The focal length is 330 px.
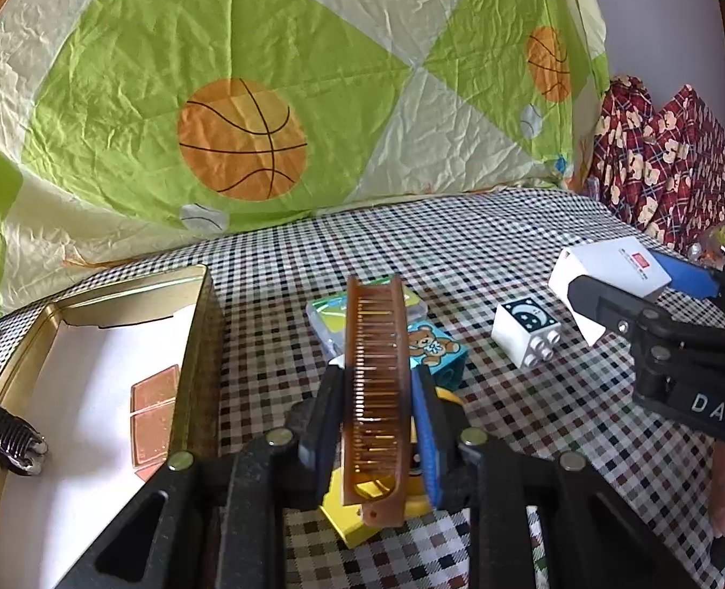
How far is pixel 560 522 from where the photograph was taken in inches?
1.92

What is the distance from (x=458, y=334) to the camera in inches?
9.41

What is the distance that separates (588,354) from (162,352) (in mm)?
333

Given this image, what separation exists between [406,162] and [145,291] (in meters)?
0.368

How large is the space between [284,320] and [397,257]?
143 mm

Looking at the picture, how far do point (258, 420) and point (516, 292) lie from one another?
0.240 m

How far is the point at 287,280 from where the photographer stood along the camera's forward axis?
31.8 cm

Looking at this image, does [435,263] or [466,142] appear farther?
[466,142]

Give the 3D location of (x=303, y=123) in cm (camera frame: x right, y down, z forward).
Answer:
(-7.3, -20.6, 35.3)

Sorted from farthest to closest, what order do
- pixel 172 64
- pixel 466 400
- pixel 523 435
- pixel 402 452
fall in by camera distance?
pixel 172 64, pixel 466 400, pixel 523 435, pixel 402 452

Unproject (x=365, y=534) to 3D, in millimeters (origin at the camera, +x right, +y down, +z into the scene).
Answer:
(0, 104, 114)

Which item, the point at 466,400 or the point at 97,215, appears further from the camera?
the point at 97,215

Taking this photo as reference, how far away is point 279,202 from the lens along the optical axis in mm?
401

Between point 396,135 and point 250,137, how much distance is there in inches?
7.65

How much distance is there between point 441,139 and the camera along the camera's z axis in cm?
43.6

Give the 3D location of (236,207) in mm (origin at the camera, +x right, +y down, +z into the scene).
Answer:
(-159, -109, 383)

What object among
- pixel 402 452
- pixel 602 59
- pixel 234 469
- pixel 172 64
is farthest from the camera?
pixel 602 59

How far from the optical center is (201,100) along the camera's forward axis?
11.39 inches

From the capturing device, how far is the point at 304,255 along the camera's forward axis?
35.9cm

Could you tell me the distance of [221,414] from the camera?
184mm

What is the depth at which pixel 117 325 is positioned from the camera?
0.827 feet

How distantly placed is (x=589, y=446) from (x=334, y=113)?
1.370ft
